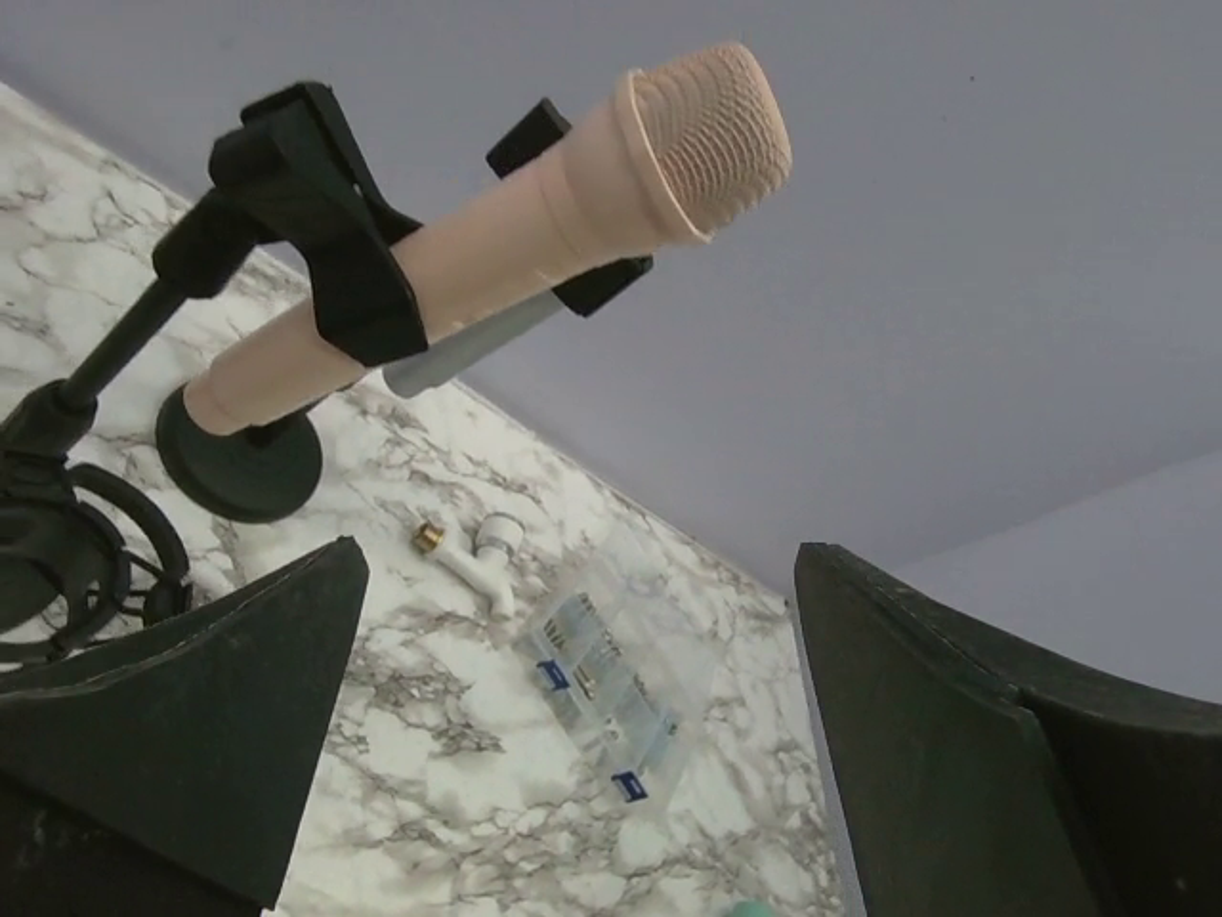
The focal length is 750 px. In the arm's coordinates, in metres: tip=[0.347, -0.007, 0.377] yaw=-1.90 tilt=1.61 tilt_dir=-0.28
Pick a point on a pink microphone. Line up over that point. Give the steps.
Pink microphone: at (684, 148)
Spot straight below the gripper: left of the image
Gap right in the image ≈ -0.015 m, ignoring height (the point only appears right of the landing spot because of the viewpoint)
Gap up in the image ≈ 0.100 m
Image right, in the arm's axes = (cos(yaw), sin(yaw)) = (cos(-1.90), sin(-1.90)) = (-0.323, -0.946)
Image up, in the arm's axes = (-sin(yaw), cos(yaw)) = (0.946, -0.323)
Move = gap right * image right + gap up * image up = -0.015 * (-0.323, -0.946) + 0.100 * (0.946, -0.323) = (0.099, -0.018) m
Goal = tip + move = (0.347, -0.007) + (0.099, -0.018) = (0.446, -0.025) m
Length of the move = sqrt(0.099^2 + (-0.018)^2) = 0.101 m
Lined up already (within 0.02 m)? 0.101 >= 0.02, so no
